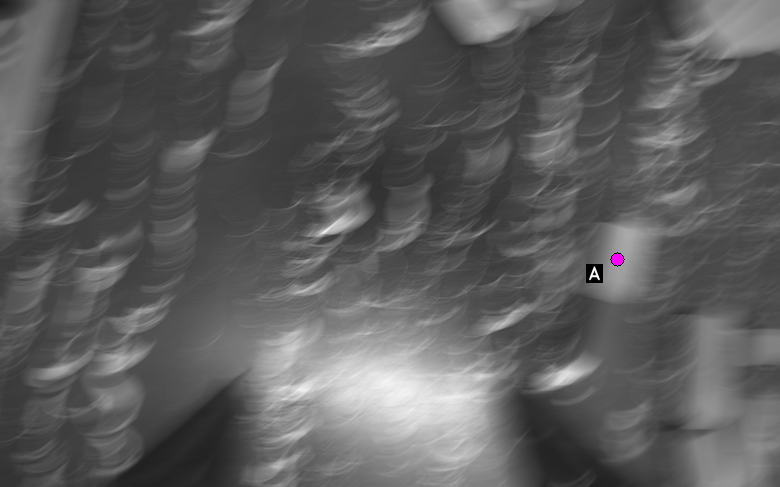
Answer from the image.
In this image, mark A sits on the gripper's right.
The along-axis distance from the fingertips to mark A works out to 13.1 cm.
